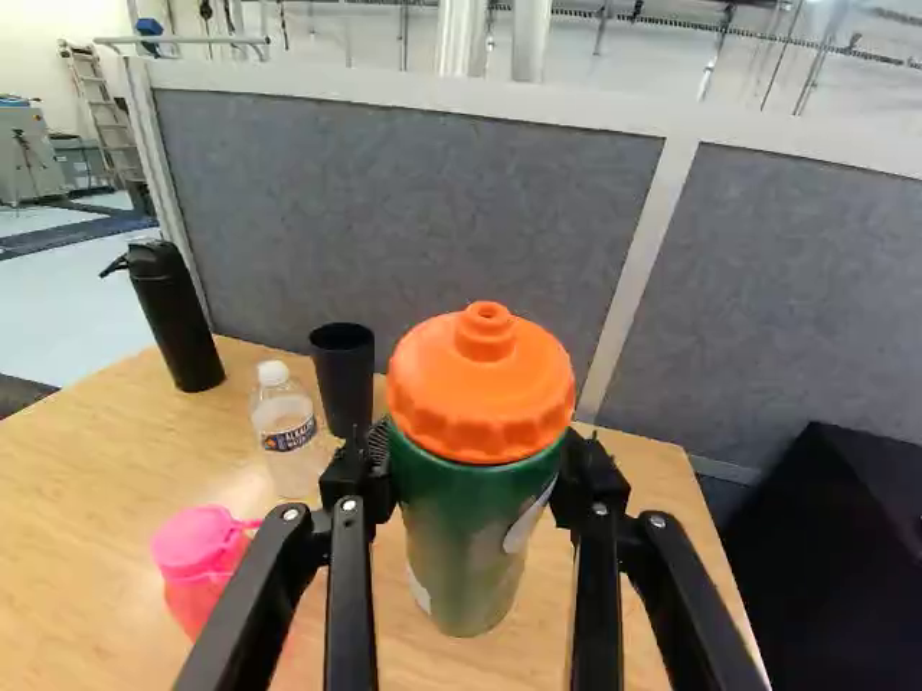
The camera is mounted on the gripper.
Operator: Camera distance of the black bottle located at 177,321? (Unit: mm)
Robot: Somewhere near 532 mm.
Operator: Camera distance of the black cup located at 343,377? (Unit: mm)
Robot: Somewhere near 478 mm.
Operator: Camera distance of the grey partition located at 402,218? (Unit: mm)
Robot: Somewhere near 570 mm.
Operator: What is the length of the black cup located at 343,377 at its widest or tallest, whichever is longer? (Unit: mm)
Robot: 177 mm end to end.
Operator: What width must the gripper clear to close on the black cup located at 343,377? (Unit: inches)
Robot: 2.8 in
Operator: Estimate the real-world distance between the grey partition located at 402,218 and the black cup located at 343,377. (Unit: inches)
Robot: Approximately 11.1 in.
